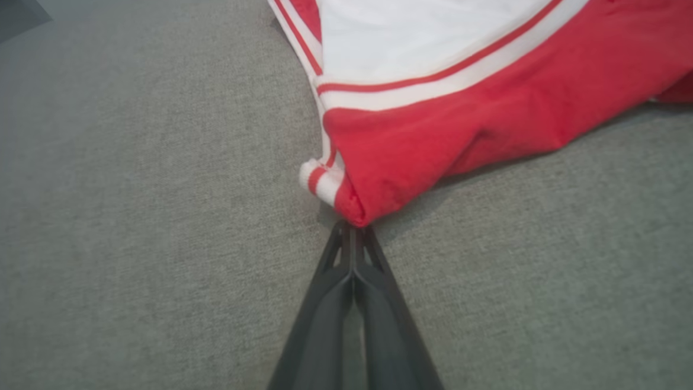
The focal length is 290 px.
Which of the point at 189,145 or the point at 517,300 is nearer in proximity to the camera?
the point at 517,300

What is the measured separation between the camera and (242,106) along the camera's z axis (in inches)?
6.07

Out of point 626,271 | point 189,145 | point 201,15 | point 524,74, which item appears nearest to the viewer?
point 626,271

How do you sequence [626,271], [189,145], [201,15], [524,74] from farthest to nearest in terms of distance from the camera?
[201,15] → [189,145] → [524,74] → [626,271]

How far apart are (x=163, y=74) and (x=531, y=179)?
208mm

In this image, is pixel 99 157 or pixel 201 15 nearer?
pixel 99 157

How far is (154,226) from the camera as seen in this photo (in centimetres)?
12.6

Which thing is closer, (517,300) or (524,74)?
(517,300)

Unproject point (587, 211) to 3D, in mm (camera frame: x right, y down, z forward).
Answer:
(93, 6, 106)

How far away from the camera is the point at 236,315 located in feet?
0.351

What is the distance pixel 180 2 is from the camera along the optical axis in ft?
0.781

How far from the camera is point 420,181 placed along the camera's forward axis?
0.349 feet

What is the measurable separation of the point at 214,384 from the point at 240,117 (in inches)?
4.63

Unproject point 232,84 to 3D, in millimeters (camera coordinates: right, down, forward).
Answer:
(-63, -61, 164)

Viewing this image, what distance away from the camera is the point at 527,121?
0.379 feet

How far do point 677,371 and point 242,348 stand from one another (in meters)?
0.151

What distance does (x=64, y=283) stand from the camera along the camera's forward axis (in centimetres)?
12.0

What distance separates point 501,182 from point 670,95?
0.293 ft

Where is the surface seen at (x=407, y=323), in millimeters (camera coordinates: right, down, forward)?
(14, 30, 66)

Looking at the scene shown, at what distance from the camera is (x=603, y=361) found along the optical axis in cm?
8.8

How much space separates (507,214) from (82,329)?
0.172 meters

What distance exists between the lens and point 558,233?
10.5cm

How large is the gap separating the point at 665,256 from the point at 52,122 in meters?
0.311
